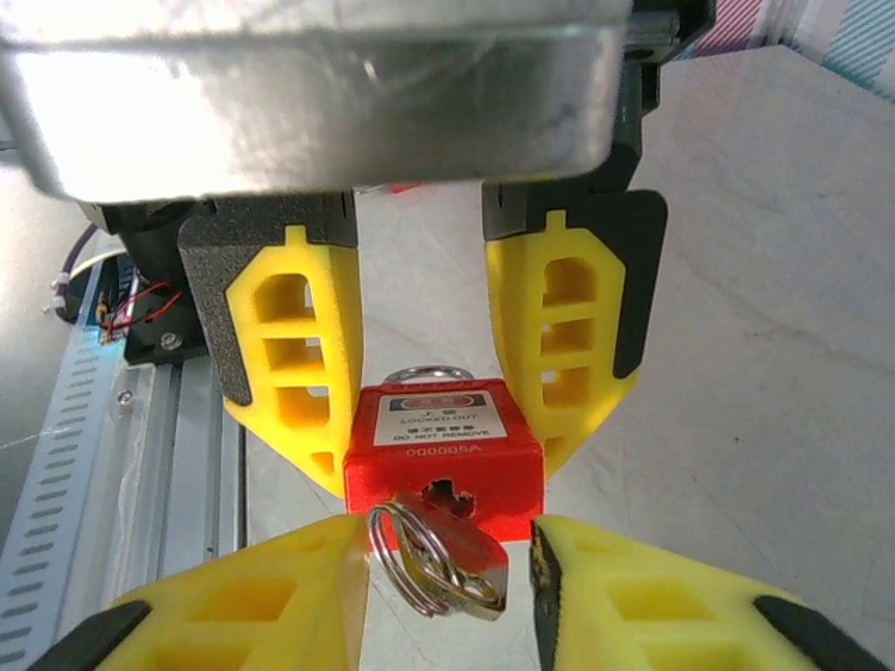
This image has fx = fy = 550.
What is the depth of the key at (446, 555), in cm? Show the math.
True size ≈ 1.9 cm
Endpoints: (397, 588), (482, 531)
Size in pixels = √((482 - 397)² + (588 - 531)²) = 102 px
Distance from the camera = focal length · true size / size in pixels = 550 · 1.9 / 102 = 10.2 cm
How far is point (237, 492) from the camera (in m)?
0.32
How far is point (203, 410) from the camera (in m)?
0.36
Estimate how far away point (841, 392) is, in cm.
34.9
